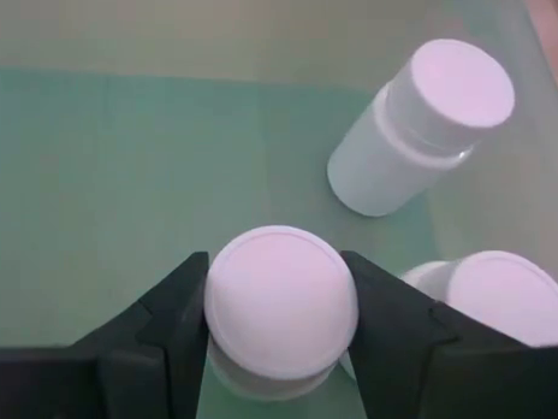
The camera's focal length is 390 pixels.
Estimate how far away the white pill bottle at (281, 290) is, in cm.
9.0
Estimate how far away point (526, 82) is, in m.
0.228
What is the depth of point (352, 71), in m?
0.211
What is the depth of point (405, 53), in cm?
22.3
